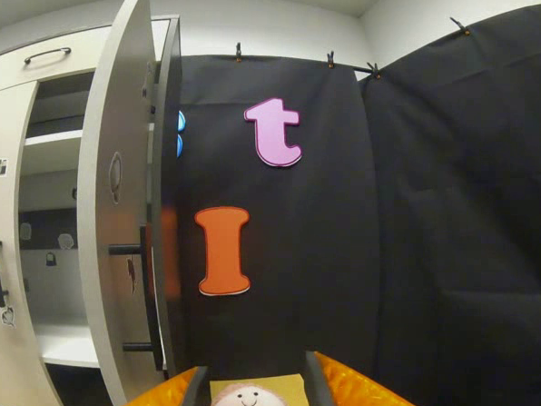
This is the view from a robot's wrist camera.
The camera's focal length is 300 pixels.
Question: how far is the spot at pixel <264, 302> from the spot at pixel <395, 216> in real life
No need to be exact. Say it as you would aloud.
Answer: Three hundred four millimetres.

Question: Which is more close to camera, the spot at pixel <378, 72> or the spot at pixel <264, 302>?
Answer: The spot at pixel <264, 302>.

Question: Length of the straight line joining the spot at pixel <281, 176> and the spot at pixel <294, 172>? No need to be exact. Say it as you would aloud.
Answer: Twenty-six millimetres.

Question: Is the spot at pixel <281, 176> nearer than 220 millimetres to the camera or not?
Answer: No.

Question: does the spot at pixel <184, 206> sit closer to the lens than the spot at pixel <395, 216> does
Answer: Yes.

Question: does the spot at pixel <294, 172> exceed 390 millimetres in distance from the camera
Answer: Yes.

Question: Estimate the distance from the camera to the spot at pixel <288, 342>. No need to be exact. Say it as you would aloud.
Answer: Four hundred sixty-three millimetres.

